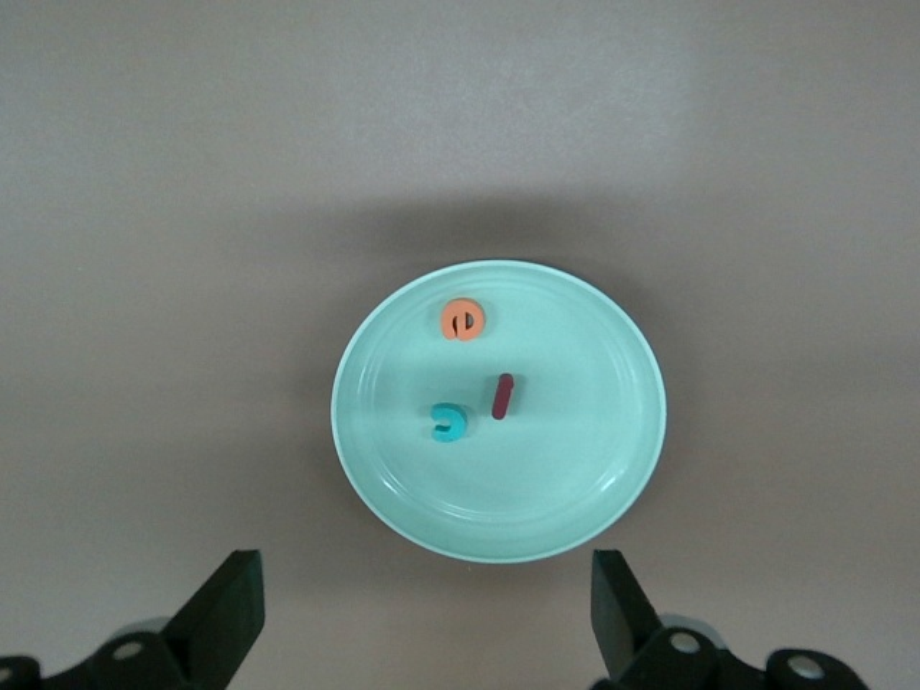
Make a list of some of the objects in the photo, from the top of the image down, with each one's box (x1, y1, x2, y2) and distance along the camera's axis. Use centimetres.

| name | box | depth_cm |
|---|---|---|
| turquoise plate | [332, 260, 666, 562] | 35.4 |
| orange foam letter | [441, 298, 484, 341] | 32.4 |
| red stick | [492, 372, 515, 420] | 33.8 |
| blue foam number | [431, 402, 467, 443] | 34.3 |

